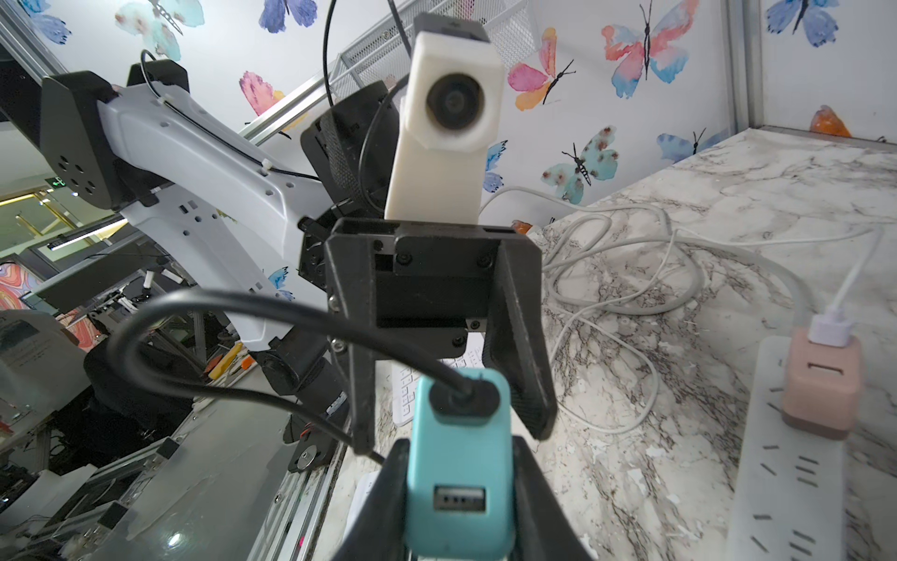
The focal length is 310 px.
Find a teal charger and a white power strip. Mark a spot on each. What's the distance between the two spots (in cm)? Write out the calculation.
Teal charger: pixel (459, 507), depth ≈ 6.7 cm
White power strip: pixel (786, 522), depth ≈ 16.8 cm
Gap in the image plane ≈ 19.4 cm
Depth gap = 16.8 - 6.7 = 10.1 cm
Straight-line distance = √(gap in the image plane² + depth gap²) = √(19.4² + 10.1²) = 21.9 cm
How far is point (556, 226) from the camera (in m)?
0.582
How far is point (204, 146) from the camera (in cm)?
23.7
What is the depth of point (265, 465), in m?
0.469
